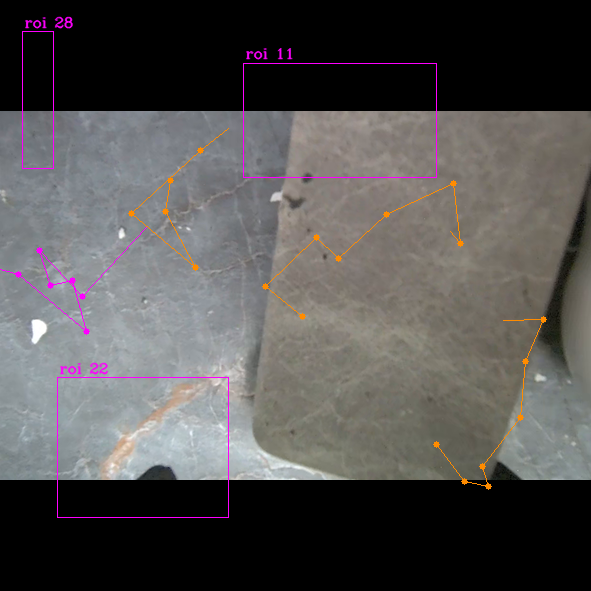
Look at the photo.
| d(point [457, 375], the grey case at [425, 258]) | 2.8 centimetres |
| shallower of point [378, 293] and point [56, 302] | point [378, 293] |
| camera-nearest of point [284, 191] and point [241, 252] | point [284, 191] |
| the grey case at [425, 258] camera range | 7.1 centimetres |
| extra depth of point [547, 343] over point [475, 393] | 2.5 centimetres |
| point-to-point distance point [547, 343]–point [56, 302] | 18.3 centimetres |
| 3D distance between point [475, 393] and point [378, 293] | 3.3 centimetres |
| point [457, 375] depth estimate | 7.4 centimetres |
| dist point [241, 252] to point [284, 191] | 4.4 centimetres |
